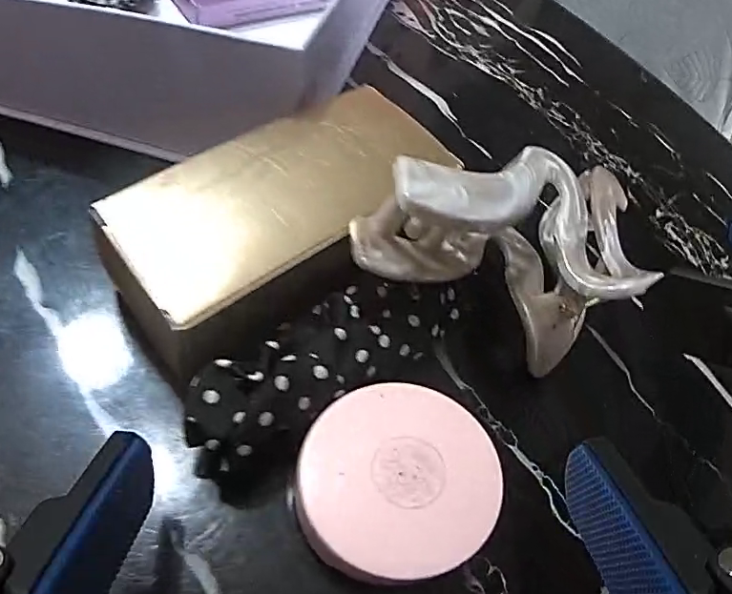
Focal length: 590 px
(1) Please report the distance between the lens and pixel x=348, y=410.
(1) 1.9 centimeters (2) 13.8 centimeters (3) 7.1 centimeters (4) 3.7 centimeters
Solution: 2
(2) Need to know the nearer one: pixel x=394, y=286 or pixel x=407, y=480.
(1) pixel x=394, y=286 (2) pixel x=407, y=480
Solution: 2
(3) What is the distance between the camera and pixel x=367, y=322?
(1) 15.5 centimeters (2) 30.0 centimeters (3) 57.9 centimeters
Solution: 1
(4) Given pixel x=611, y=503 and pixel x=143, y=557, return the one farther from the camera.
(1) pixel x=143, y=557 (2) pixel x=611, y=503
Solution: 1
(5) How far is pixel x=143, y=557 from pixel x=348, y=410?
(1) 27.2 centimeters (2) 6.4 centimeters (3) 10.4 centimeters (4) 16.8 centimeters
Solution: 2
